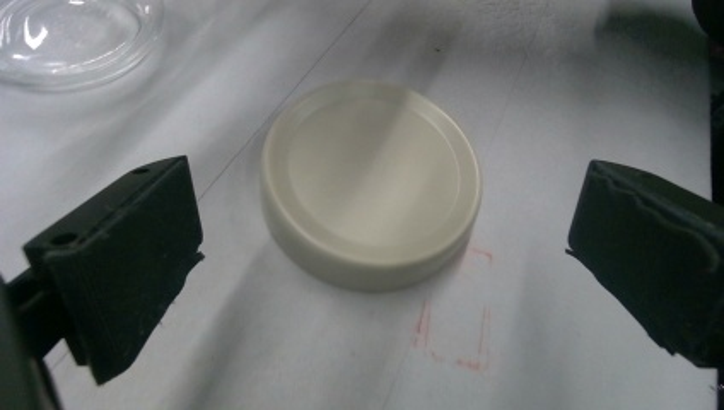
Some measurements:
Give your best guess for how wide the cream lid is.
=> about 0.079 m
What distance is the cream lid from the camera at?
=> about 0.132 m
